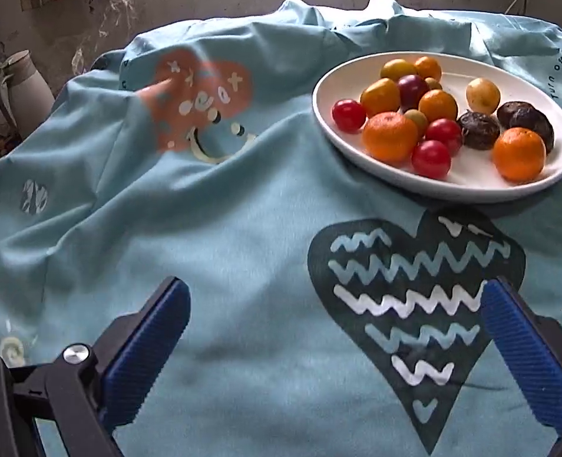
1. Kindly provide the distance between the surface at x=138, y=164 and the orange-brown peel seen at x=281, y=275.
I don't see any orange-brown peel in this image.
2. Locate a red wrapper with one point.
There isn't a red wrapper in this view.
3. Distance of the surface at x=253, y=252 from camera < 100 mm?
Nope
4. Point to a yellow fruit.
x=483, y=95
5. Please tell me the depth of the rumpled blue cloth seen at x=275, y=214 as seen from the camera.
263 mm or so.
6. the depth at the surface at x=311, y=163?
It's about 294 mm away.
